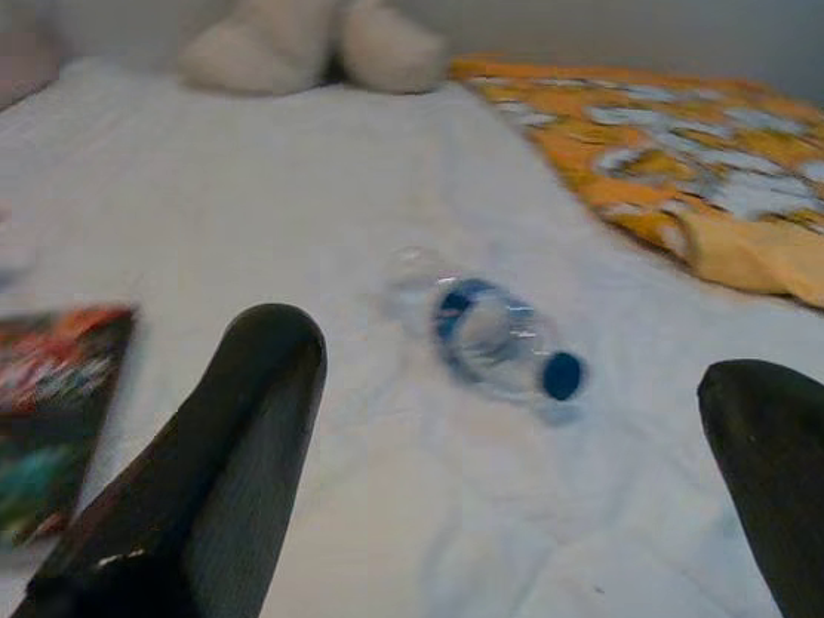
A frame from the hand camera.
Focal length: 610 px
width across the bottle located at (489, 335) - 6.5 centimeters.
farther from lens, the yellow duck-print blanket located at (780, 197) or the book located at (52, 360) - The yellow duck-print blanket.
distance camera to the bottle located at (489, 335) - 40.4 centimeters.
